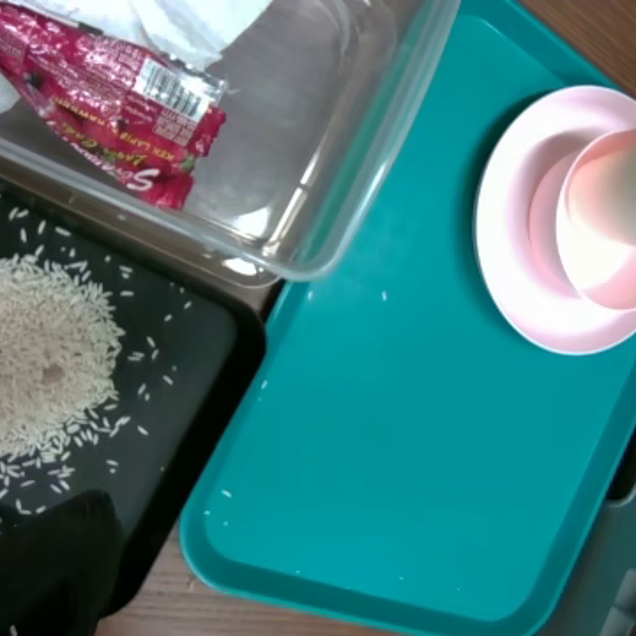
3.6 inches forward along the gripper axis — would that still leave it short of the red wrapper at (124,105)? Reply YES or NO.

YES

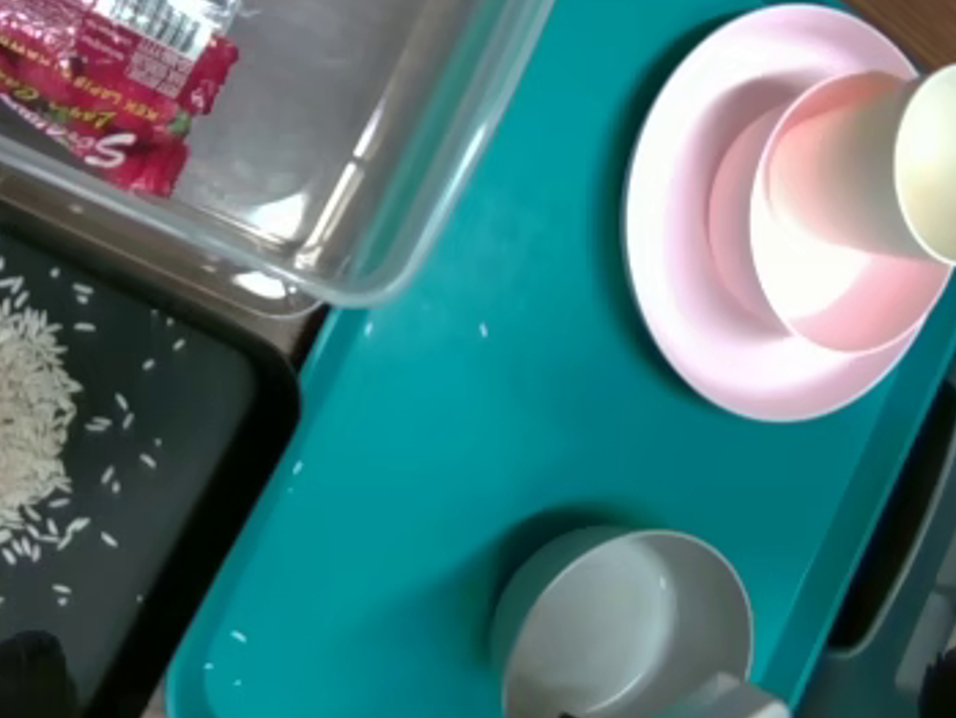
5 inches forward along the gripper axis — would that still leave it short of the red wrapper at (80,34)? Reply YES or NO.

YES

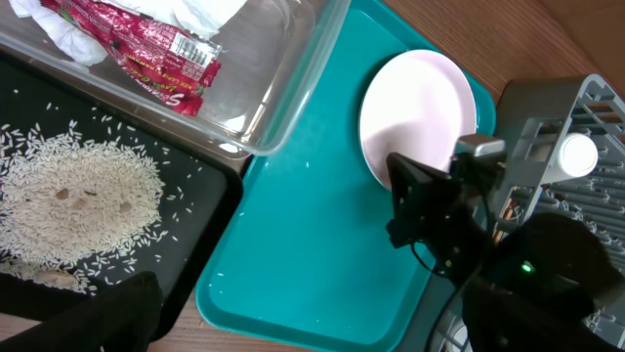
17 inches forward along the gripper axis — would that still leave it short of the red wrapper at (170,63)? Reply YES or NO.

NO

